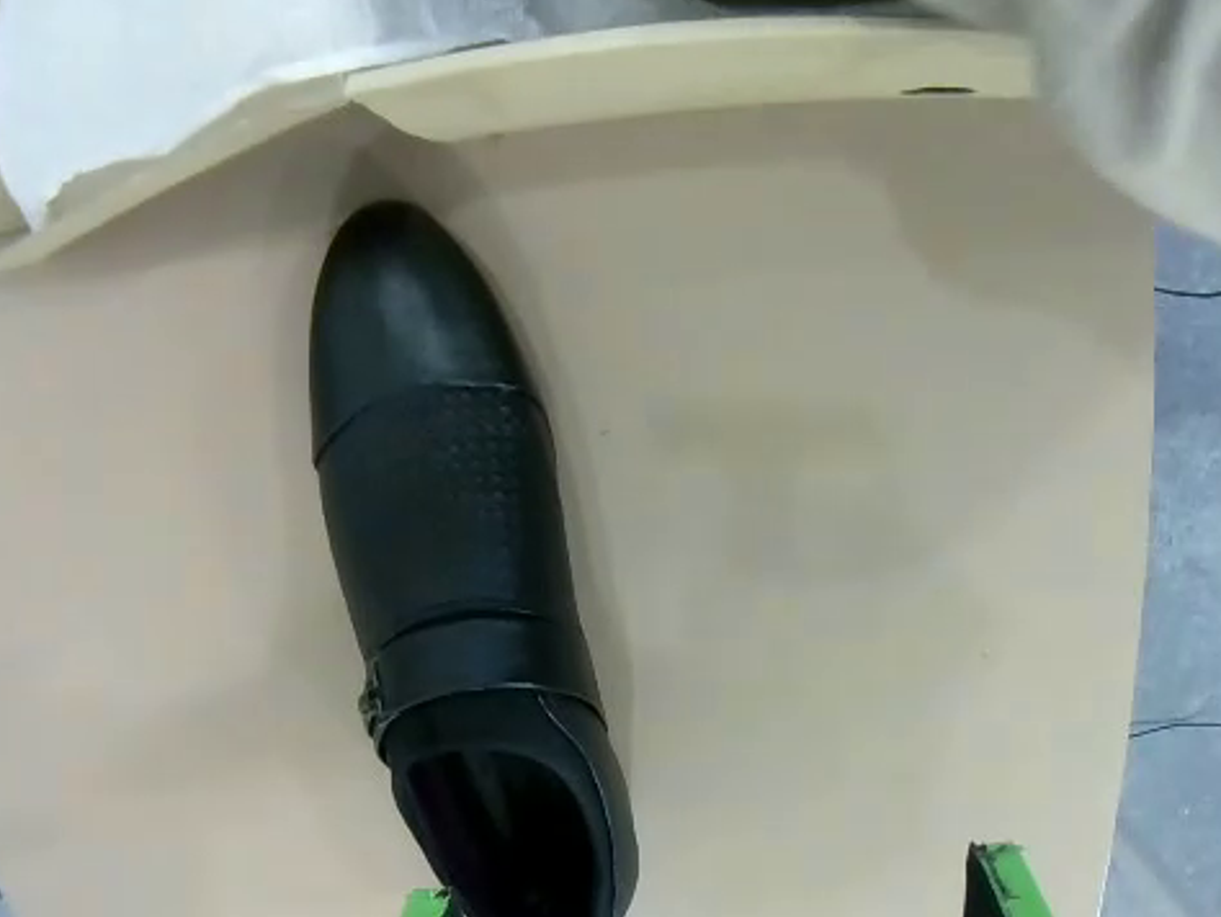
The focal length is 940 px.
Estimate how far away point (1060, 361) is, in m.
0.346
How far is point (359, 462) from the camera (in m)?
0.290
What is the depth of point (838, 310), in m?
0.333
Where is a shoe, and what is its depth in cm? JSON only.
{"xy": [431, 428], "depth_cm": 28.4}
